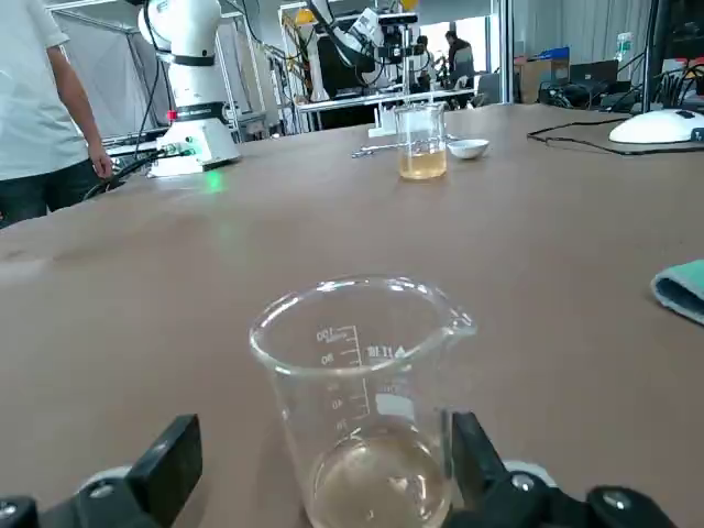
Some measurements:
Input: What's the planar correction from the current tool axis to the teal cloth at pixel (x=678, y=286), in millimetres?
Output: Right 189 millimetres and up 34 millimetres.
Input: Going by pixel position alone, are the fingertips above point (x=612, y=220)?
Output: No.
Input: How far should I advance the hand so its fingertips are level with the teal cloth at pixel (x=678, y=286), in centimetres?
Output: About 8.5 centimetres.
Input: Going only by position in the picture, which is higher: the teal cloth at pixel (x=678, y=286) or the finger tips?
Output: The teal cloth at pixel (x=678, y=286).
